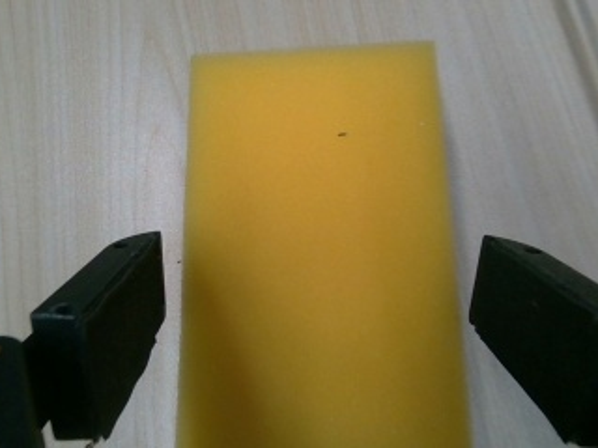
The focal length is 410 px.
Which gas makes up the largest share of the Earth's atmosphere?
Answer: Nitrogen.
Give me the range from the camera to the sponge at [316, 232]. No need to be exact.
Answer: 9 centimeters
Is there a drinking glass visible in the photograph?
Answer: No, there is not.
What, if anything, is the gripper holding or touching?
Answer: The gripper does not appear to be holding or touching anything.
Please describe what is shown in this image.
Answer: A rectangular yellow block resembling a sponge rests on a pale wood-grain surface between two black gripper fingers.
